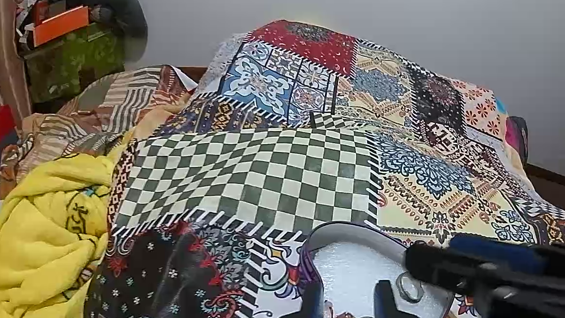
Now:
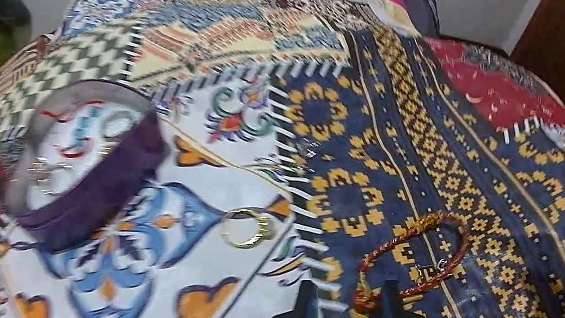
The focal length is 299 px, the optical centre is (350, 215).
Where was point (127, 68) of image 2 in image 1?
[373, 210]
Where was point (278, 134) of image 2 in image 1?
hidden
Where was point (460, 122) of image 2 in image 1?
out of view
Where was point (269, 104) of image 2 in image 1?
hidden
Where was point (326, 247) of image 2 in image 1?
out of view
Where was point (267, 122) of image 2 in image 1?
hidden
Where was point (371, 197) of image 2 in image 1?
out of view
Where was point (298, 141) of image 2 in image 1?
out of view
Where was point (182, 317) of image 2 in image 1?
out of view
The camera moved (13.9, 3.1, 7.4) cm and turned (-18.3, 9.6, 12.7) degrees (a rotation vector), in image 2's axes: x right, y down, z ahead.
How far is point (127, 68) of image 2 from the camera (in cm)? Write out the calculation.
In image 1: (373, 210)
Lens distortion: too large to triangulate
Depth ≈ 15.8 cm
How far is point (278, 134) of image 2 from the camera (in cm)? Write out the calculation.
In image 1: hidden, so can't triangulate
Depth ≈ 17.4 cm
